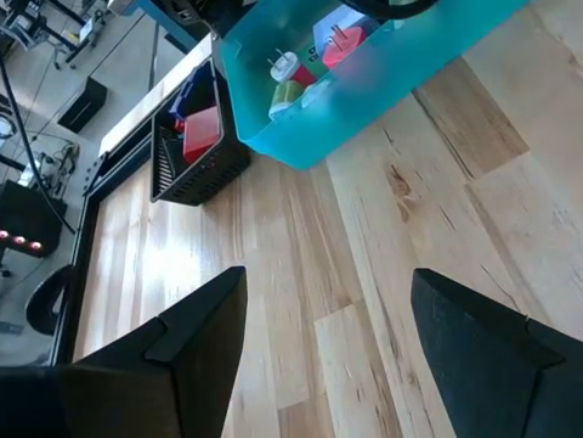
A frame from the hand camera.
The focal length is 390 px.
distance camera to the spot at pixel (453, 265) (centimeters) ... 23.6
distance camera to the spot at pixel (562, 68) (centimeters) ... 24.1
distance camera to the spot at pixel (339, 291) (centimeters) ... 28.4
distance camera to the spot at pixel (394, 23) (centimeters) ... 26.6
